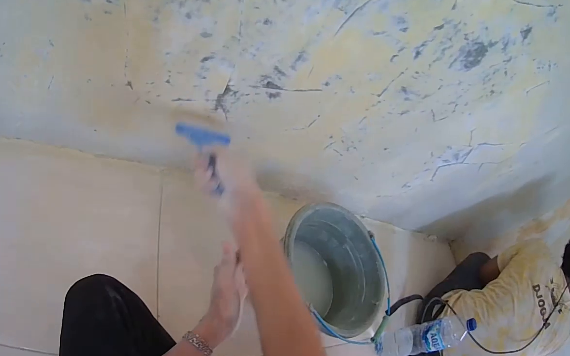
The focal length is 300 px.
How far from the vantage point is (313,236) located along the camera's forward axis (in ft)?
2.24

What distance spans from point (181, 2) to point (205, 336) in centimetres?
42.9

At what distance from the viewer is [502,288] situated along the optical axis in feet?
2.33

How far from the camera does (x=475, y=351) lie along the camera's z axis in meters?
0.66

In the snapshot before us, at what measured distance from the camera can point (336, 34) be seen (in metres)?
0.41

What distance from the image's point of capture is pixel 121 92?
1.409ft

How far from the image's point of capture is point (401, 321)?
33.12 inches

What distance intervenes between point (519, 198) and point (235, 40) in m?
1.25

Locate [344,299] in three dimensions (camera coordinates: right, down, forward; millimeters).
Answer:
(145, 279, 649)

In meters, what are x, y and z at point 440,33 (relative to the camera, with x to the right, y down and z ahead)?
(0.263, -0.243, 0.403)

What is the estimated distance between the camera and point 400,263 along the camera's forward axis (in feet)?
3.43

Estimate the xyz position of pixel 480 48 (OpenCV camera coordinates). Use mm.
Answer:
(365, -243, 420)

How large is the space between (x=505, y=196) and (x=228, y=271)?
1.14 meters

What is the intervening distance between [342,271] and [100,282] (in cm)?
53.4

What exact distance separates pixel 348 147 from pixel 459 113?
11.06 inches

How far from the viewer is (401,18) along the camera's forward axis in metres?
0.38

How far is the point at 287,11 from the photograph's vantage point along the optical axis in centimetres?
36.3

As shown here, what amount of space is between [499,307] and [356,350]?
475 mm
